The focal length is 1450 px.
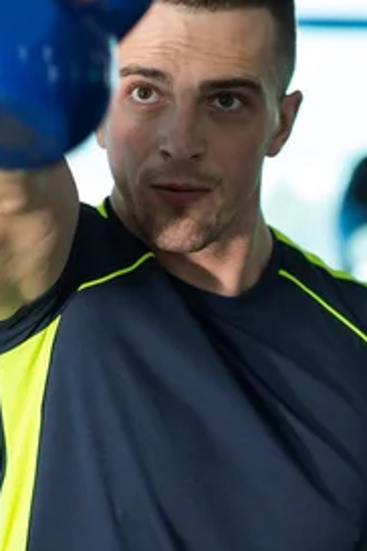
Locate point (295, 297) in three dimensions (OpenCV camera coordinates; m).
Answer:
(0.10, 0.02, 1.30)

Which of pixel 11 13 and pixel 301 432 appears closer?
pixel 11 13

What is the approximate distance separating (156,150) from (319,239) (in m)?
6.13

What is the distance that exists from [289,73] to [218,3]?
0.47ft

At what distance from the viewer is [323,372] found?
126 centimetres

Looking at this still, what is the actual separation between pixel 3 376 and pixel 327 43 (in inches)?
177

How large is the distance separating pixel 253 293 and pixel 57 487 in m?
0.25

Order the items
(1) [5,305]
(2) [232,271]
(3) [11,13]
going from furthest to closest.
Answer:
(2) [232,271]
(1) [5,305]
(3) [11,13]

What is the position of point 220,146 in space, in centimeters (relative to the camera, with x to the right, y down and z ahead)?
(3, -11, 122)

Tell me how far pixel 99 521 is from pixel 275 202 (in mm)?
7321

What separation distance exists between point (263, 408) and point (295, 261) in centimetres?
18

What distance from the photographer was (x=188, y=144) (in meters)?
1.19

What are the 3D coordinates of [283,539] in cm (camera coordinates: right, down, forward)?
(8, 22, 118)

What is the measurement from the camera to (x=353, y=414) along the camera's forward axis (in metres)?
1.25

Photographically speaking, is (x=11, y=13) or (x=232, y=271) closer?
(x=11, y=13)

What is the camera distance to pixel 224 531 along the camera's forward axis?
1.17 metres

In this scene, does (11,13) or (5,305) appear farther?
(5,305)

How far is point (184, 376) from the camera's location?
1.19 m

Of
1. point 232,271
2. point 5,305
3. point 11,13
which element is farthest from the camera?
point 232,271

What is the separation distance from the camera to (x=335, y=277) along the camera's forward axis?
1.37m

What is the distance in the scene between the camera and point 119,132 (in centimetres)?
121

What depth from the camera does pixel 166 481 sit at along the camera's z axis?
116 cm

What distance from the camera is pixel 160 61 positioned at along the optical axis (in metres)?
1.22
